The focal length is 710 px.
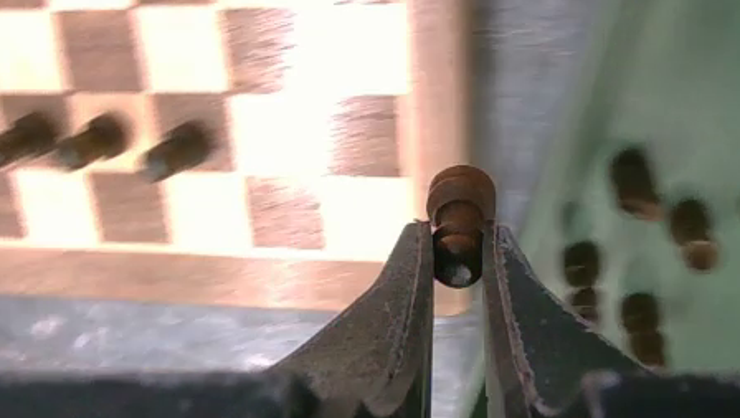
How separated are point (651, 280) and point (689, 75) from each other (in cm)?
8.1

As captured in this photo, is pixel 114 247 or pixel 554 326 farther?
pixel 114 247

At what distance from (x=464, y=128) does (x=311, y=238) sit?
72 millimetres

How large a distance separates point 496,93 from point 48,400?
23.3cm

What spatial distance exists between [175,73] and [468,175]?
0.139 m

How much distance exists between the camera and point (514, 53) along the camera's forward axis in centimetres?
24.8

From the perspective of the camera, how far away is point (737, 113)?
23.5 cm

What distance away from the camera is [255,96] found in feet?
0.827

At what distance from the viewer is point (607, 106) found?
246 mm

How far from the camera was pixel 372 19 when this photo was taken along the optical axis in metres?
0.231

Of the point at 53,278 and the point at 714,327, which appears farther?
the point at 53,278

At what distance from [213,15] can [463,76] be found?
87 mm

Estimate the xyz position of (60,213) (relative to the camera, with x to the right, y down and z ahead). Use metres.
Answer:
(-0.117, 0.001, 0.292)

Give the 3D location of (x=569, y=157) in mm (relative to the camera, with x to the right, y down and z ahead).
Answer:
(74, -19, 255)

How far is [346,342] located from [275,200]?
181mm

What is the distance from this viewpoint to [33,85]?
27.2 cm

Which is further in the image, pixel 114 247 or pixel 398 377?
pixel 114 247

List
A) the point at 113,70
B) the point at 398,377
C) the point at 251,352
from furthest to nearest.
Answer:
the point at 251,352
the point at 113,70
the point at 398,377

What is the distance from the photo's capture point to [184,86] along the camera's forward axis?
0.257 meters

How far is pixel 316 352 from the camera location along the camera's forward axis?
0.287 ft

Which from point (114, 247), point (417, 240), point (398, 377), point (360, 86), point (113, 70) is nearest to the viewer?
point (398, 377)

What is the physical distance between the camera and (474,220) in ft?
0.487

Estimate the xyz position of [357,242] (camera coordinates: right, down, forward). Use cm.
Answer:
(-0.3, 1.2, 26.5)
